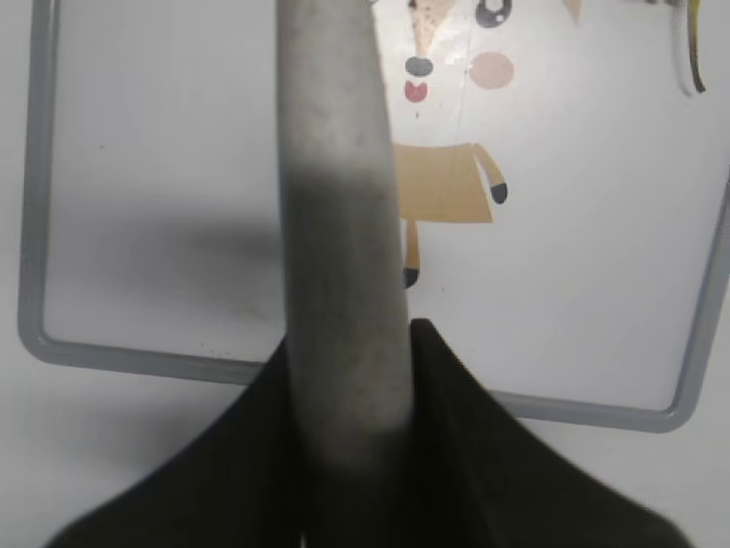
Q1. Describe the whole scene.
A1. A long, blurry grey object runs down the middle of the view, with dark gripper fingers on either side of it at the bottom. Behind it is a white panel with rounded corners and a grey border, decorated with a tan cartoon animal. The panel rests against a pale surface.

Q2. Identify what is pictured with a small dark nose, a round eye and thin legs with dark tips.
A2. A cartoon animal

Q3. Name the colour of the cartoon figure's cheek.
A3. Pale pink

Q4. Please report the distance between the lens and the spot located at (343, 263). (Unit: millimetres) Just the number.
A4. 85

